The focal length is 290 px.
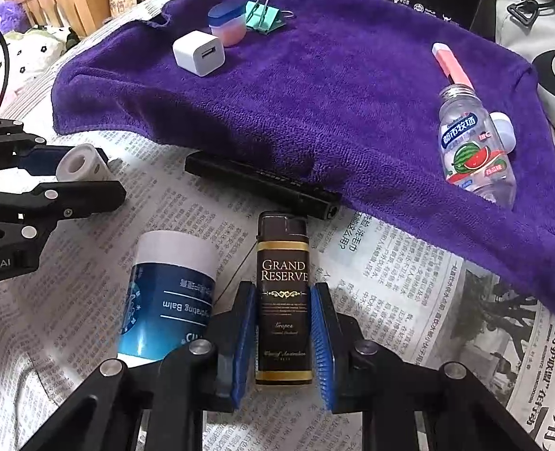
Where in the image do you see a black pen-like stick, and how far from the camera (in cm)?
(257, 184), 13.6 cm

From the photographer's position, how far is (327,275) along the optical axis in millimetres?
132

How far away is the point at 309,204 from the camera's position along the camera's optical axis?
13.0 centimetres

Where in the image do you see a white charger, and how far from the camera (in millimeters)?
(200,54), 177 millimeters

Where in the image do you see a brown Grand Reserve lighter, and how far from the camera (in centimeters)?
(281, 293), 11.3 centimeters

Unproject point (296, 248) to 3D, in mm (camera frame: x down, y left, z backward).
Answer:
(10, -8, -122)

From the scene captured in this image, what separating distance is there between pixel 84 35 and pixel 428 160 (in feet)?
3.725

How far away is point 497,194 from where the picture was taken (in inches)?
4.49

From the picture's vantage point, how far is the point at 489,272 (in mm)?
126

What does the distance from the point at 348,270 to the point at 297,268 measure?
2.9cm

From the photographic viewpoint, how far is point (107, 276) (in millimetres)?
132

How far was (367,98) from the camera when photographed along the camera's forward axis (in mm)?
178

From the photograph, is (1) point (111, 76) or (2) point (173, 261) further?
(1) point (111, 76)

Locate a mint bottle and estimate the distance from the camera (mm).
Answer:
(474, 146), 123 mm

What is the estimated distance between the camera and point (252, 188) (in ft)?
0.452

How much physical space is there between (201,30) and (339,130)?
0.603 ft

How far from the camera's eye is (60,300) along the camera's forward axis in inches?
4.83

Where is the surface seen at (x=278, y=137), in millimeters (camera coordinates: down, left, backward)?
(-38, 0, -124)

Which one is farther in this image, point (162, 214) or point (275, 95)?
point (275, 95)

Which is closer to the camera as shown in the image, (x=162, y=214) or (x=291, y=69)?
(x=162, y=214)

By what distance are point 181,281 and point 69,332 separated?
0.269 ft

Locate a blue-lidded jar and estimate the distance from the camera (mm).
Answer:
(226,25), 192 mm

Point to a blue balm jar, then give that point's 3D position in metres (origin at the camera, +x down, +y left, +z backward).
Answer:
[167, 297], at (0.025, 0.038, -0.094)
